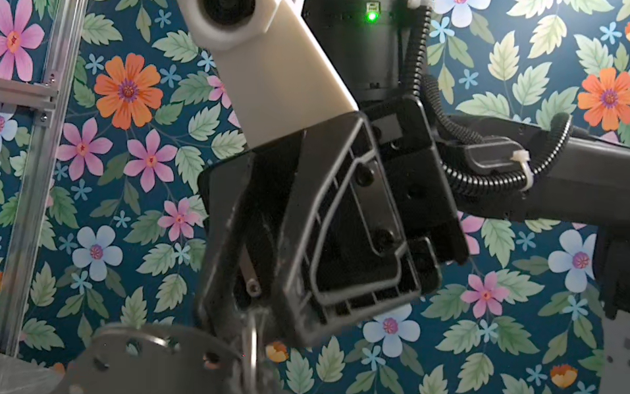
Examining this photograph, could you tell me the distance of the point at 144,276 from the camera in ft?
2.417

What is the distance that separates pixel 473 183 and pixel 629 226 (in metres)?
0.166

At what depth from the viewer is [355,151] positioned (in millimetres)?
159

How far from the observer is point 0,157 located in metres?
0.609

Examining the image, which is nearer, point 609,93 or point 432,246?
point 432,246

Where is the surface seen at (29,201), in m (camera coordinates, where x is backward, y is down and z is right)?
(-0.690, 0.007, -0.481)

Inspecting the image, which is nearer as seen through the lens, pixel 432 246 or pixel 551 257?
pixel 432 246

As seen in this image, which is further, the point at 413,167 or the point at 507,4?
the point at 507,4

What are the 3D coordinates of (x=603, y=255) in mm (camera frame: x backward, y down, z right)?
(-453, 45, 257)

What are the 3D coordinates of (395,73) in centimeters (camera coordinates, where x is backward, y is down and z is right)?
(-24.8, -6.5, 4.3)

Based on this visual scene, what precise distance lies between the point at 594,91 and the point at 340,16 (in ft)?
2.123

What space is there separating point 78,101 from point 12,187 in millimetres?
167

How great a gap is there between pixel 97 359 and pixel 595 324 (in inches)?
32.91

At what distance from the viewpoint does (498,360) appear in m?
0.780

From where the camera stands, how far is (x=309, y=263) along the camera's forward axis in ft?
0.461

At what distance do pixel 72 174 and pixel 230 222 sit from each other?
675 mm

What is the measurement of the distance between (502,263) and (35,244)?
768 mm

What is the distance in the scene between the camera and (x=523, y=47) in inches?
28.29

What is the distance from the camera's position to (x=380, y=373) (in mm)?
777

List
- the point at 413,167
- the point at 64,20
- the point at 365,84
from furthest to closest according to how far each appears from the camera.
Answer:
the point at 64,20, the point at 365,84, the point at 413,167

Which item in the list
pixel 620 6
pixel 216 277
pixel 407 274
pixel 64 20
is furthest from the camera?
pixel 620 6

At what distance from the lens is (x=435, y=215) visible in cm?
19.0

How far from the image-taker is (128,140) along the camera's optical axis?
0.709 m
